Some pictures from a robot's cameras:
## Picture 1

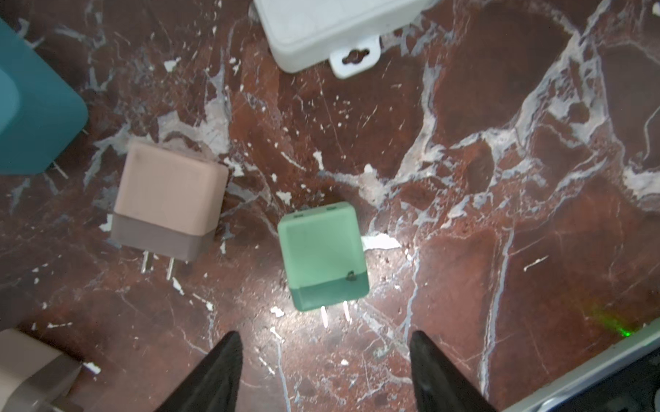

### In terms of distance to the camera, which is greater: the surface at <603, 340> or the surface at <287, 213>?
The surface at <603, 340>.

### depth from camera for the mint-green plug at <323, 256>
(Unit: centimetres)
Approx. 12.3 centimeters.

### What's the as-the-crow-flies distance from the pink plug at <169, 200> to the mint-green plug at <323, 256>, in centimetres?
Approx. 7.7 centimeters.

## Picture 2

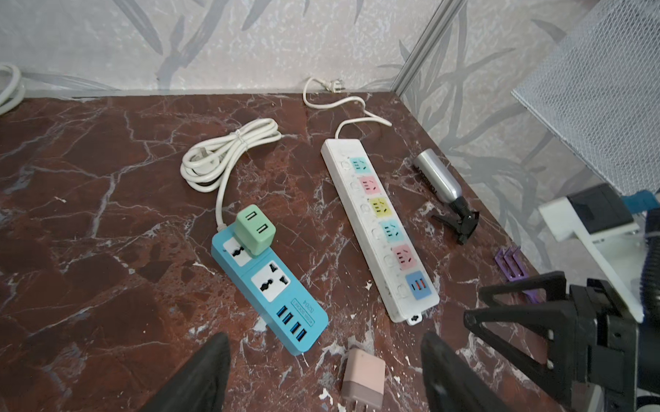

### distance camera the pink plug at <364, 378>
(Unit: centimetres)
Approx. 27.1 centimeters.

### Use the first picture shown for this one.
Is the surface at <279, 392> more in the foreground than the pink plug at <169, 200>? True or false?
False.

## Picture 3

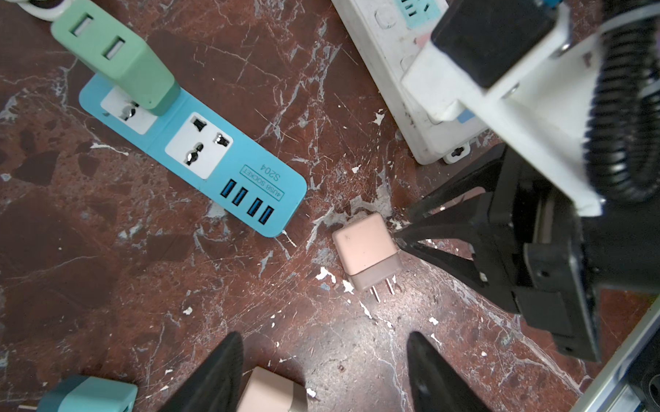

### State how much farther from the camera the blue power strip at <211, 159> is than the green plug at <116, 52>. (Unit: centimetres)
Approx. 4.7 centimeters.

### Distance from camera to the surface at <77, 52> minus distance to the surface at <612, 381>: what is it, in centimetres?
Approx. -11.4 centimeters.

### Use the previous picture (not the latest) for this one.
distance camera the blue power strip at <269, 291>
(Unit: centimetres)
Approx. 27.5 centimeters.

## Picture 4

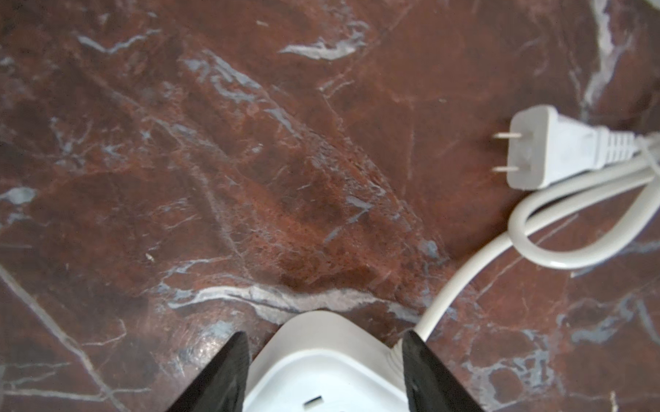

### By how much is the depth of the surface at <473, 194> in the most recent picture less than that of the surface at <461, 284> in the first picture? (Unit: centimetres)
4.2 centimeters.

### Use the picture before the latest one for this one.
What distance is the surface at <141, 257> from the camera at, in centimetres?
Approx. 18.6 centimeters.

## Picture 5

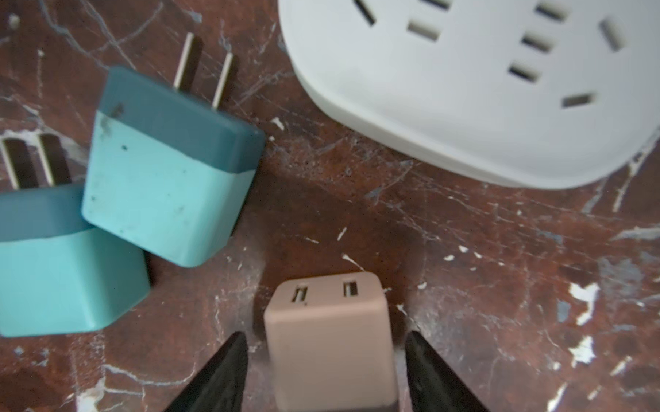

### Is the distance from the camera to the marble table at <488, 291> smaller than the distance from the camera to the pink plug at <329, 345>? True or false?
False.

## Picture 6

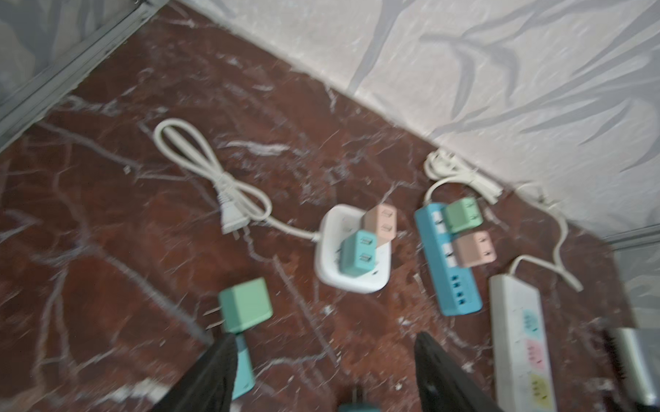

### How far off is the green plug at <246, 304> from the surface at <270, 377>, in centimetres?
Approx. 7.9 centimeters.

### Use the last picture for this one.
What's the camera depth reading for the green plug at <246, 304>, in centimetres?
Approx. 25.0 centimeters.

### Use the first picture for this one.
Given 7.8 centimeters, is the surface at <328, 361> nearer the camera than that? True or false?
False.

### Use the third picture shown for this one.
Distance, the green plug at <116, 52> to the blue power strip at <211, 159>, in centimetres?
Approx. 6.9 centimeters.

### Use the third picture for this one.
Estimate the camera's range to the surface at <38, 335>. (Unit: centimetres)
Approx. 17.1 centimeters.

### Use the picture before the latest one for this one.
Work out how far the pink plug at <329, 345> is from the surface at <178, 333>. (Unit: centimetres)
Approx. 7.5 centimeters.

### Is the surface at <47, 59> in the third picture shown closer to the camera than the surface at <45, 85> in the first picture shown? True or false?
False.

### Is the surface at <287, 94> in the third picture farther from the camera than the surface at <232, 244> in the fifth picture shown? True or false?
True.

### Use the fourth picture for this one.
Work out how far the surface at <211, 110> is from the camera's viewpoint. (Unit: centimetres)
Approx. 11.0 centimeters.

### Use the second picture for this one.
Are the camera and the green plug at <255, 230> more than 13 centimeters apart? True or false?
True.

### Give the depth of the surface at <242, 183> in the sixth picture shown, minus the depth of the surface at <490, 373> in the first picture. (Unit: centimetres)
13.3 centimeters.

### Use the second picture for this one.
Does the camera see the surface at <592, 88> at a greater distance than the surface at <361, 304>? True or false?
True.

